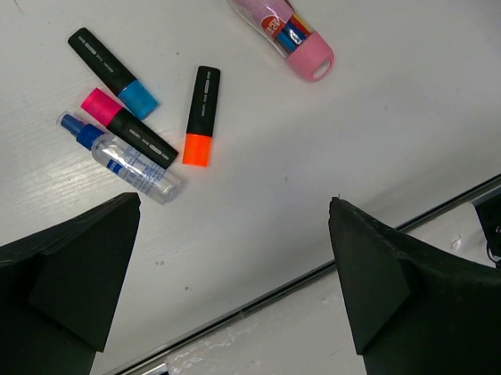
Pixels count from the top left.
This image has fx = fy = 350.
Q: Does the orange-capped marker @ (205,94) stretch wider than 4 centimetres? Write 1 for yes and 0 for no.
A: 0
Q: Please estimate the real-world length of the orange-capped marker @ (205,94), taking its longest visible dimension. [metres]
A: close to 0.104 metres
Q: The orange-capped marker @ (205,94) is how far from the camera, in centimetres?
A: Estimated at 36.2 centimetres.
